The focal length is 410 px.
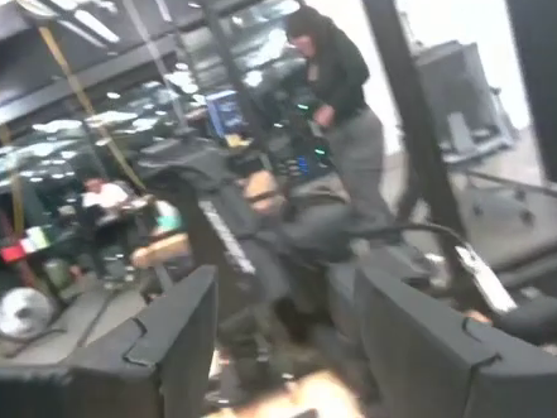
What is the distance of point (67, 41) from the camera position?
357.2cm

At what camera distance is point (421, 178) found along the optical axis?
593 millimetres

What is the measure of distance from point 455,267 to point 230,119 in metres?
2.88

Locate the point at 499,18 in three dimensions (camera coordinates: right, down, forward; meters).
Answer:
(1.290, -1.117, 2.480)

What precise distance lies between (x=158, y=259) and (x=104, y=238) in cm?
237.9

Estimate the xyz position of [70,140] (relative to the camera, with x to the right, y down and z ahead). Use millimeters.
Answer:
(-1984, -649, 3759)

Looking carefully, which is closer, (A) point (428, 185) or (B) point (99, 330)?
(A) point (428, 185)

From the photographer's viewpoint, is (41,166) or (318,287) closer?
(318,287)

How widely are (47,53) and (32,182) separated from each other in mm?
1206

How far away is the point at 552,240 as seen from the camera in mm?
698

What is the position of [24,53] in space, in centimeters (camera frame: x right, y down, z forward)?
(-232.1, -142.1, 357.8)

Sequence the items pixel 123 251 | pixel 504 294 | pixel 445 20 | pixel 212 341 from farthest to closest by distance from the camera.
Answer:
pixel 123 251, pixel 445 20, pixel 504 294, pixel 212 341

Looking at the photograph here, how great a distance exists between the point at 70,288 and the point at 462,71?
3916 millimetres

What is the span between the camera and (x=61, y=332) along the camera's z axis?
3686mm

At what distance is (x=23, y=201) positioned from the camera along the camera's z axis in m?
3.78

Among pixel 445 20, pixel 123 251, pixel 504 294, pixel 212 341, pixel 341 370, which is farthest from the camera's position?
pixel 123 251

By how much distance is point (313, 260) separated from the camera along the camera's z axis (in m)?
0.28

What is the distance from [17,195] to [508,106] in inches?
162.42

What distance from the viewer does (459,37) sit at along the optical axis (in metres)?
2.50

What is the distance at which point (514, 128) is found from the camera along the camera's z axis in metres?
2.58

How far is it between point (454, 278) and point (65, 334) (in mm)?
3866

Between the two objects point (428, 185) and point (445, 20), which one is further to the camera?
point (445, 20)

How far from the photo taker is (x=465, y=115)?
254.8cm
